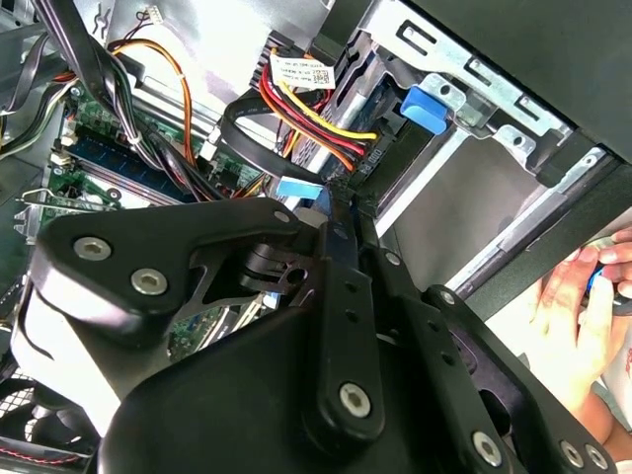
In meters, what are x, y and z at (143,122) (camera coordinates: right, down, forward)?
(-0.102, -0.067, 0.233)

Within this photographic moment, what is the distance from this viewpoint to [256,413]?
0.200ft

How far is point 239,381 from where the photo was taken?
0.212 ft

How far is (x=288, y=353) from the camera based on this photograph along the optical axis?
0.075 meters

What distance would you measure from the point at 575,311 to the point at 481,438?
0.372 meters

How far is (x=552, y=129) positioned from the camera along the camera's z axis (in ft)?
0.447

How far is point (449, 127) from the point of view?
0.149 meters

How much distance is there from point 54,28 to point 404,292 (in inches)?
6.53

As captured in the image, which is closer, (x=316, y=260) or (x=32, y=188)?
(x=316, y=260)

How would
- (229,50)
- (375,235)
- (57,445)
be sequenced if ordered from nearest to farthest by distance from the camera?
1. (375,235)
2. (229,50)
3. (57,445)

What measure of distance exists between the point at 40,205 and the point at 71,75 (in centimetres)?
11.3

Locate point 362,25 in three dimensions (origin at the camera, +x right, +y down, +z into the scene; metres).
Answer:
(0.014, -0.061, 0.114)

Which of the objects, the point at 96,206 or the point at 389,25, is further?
the point at 96,206

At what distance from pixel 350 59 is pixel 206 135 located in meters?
0.146

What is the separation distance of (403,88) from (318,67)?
1.43 inches

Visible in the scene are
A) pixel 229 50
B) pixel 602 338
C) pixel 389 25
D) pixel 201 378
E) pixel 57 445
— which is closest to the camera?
pixel 201 378

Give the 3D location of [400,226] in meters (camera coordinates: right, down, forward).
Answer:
(0.063, -0.006, 0.289)

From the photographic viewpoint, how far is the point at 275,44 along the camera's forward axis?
0.151 metres

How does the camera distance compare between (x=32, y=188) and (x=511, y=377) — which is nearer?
(x=511, y=377)

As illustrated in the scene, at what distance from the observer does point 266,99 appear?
15.3 centimetres

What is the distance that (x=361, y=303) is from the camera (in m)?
0.087

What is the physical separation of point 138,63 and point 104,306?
264mm

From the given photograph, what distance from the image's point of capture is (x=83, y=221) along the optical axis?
0.074m
